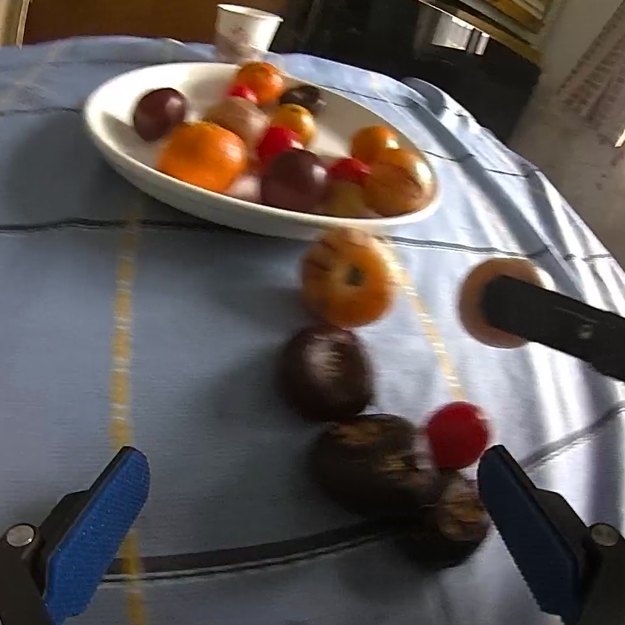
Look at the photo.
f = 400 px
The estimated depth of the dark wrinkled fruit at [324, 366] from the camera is 6 inches.
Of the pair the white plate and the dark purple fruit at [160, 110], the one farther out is the white plate.
